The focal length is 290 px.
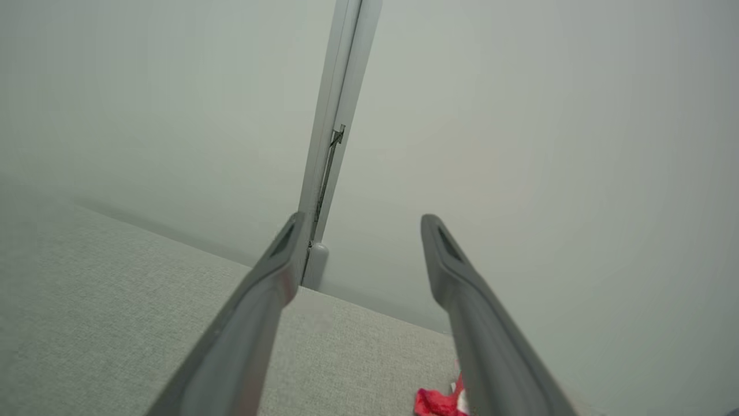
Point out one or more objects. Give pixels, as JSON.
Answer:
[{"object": "garment", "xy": [438, 403]}]

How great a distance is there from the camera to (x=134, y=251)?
0.304m

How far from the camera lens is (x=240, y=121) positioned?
0.520m

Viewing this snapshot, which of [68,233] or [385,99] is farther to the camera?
[385,99]

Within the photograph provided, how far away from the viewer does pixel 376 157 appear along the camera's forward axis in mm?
509

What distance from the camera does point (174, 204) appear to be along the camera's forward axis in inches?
24.44

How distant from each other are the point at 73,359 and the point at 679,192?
0.786 m

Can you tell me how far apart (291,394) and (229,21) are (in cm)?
52.8

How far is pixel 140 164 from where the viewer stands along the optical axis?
1.948 feet

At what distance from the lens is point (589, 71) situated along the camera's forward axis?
1.316ft

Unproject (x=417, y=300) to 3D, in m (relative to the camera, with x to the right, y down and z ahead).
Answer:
(0.109, 0.217, 0.630)

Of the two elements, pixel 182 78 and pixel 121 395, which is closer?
pixel 121 395

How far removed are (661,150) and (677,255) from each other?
0.699 feet

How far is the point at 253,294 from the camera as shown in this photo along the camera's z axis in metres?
0.072

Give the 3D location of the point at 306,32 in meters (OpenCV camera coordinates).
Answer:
(-0.098, -0.270, 0.442)

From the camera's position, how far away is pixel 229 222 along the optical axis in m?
0.618

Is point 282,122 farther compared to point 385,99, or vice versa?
point 282,122

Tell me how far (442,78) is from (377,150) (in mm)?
155
